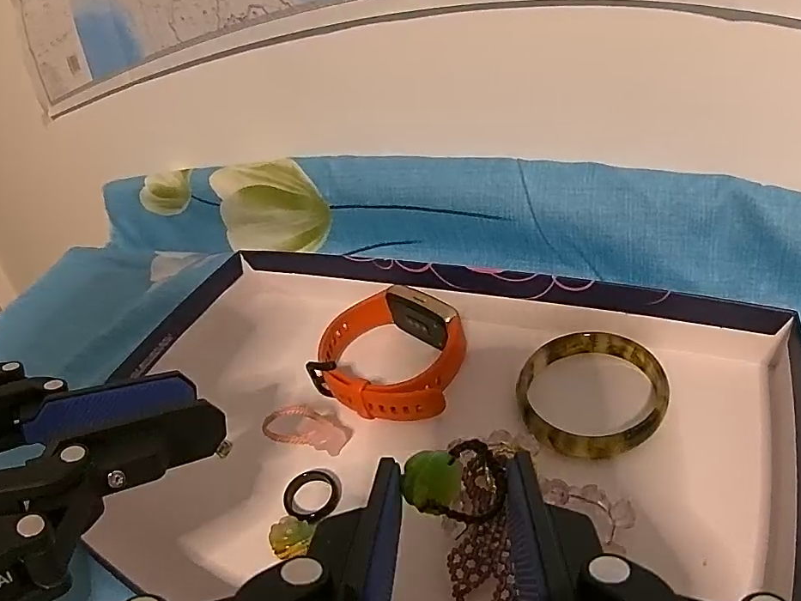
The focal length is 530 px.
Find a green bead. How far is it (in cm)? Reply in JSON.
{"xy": [431, 480], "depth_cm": 12.1}
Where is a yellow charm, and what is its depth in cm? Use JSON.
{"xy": [312, 493], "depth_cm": 19.6}
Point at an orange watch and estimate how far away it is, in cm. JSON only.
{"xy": [397, 390], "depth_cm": 20.7}
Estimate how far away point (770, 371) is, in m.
0.199
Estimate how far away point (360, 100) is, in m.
0.316
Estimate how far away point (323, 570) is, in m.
0.079
